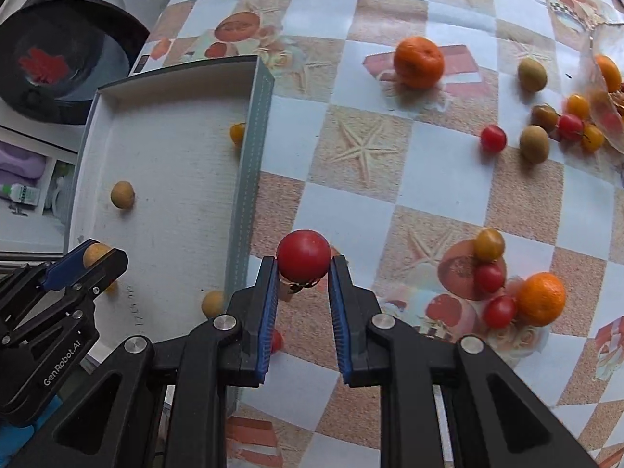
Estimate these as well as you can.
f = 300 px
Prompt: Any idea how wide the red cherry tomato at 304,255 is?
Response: The red cherry tomato at 304,255: about 0.02 metres.

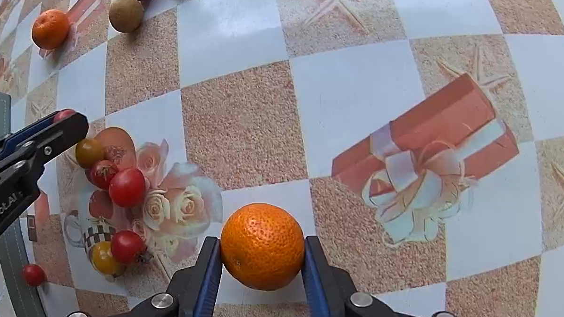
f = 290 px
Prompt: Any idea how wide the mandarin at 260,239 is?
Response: The mandarin at 260,239: about 0.03 metres.

